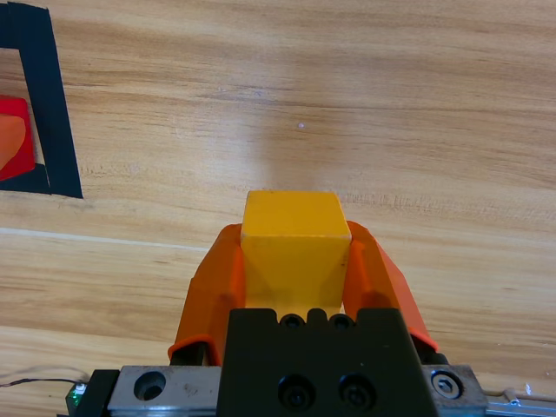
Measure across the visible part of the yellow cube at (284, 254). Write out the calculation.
True size ~ 3.9 cm
Endpoints: (243, 254), (347, 254)
Size in the image = 347 - 243 = 104 px
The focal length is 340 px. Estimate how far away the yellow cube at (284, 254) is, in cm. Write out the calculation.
Depth = focal length * true size / size in the image = 340 * 3.9 / 104 = 12.8 cm
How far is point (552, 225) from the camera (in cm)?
20.6
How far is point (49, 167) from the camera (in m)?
0.204
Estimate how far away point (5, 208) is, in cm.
21.8
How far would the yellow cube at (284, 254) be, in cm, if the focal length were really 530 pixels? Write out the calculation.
Depth = focal length * true size / size in the image = 530 * 3.9 / 104 = 19.9 cm
